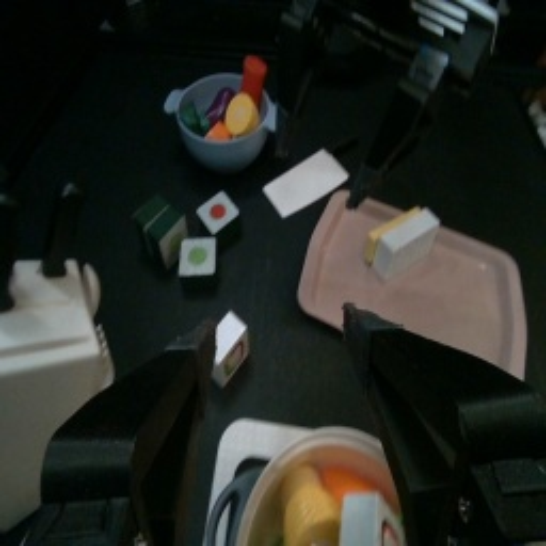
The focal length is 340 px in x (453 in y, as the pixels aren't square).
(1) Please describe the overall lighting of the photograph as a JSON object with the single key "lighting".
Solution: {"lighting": "dim"}
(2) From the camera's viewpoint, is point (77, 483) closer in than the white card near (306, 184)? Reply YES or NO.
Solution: YES.
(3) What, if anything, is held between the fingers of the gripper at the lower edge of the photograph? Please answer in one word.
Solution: Nothing
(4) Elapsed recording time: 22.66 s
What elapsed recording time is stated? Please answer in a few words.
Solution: 22.66 seconds
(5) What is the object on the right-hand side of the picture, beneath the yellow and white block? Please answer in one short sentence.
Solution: It is a shallow pink tray with rounded corners.
